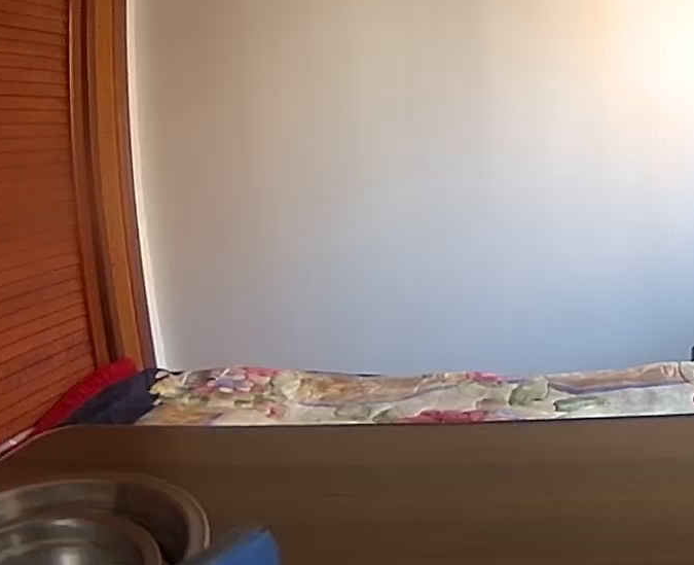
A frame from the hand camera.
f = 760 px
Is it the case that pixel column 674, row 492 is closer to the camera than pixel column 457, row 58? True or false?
True.
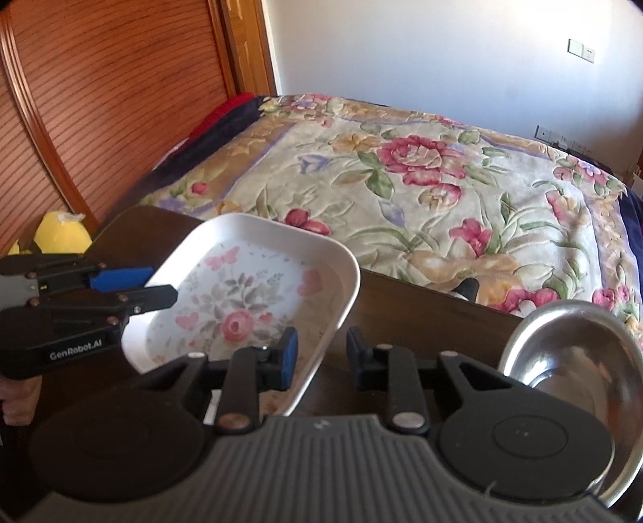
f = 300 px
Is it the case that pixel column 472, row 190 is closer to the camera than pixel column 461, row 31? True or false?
True.
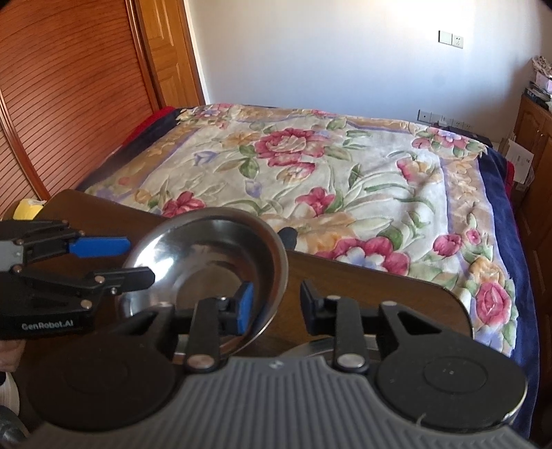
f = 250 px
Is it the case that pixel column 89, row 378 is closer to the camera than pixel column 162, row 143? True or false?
True.
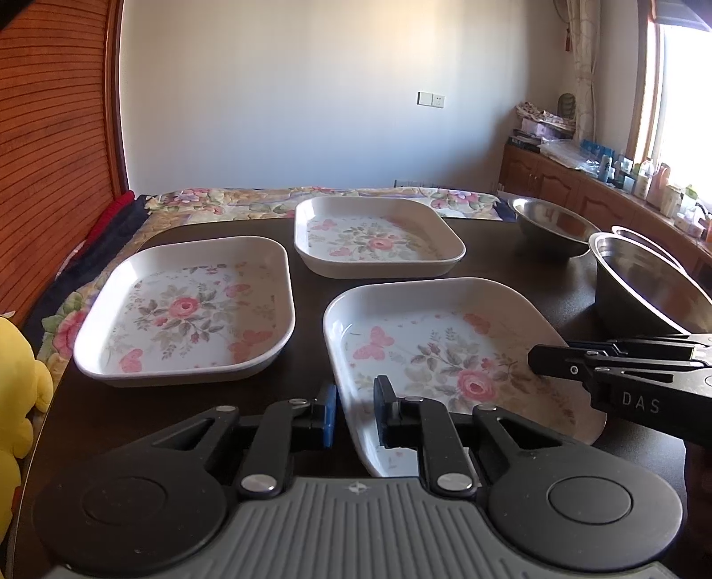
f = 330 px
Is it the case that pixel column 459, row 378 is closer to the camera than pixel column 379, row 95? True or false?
True.
